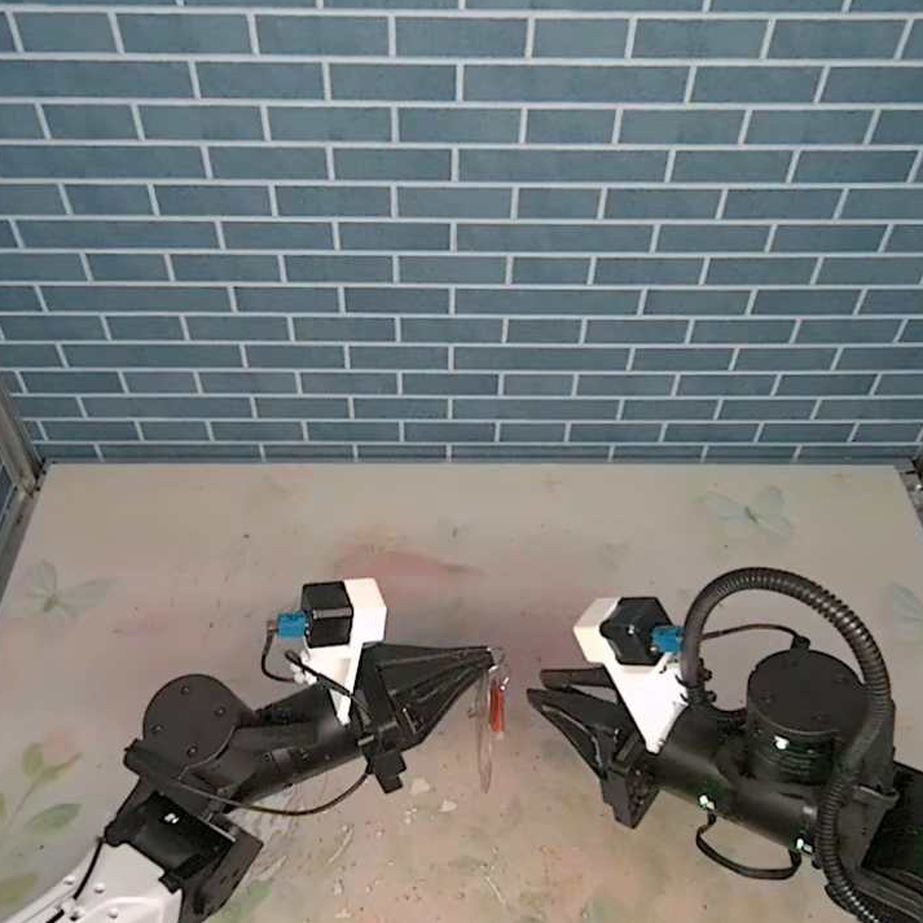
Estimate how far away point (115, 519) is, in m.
1.191
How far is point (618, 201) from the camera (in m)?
0.987
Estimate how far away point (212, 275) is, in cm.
105.6
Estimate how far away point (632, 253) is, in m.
1.033
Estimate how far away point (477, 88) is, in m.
0.897
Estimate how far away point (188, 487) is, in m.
1.215
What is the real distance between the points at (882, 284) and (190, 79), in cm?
76.3
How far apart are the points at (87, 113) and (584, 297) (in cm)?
54.4
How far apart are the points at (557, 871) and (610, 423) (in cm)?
58.0
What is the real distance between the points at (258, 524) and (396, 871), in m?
0.479
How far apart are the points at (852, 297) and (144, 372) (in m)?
0.835
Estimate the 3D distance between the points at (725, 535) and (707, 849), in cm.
65.4
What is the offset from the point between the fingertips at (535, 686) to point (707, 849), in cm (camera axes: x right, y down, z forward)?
9.7, 8.8, -7.7
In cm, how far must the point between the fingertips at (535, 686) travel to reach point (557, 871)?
32.1
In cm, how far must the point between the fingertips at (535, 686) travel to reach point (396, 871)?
33.7
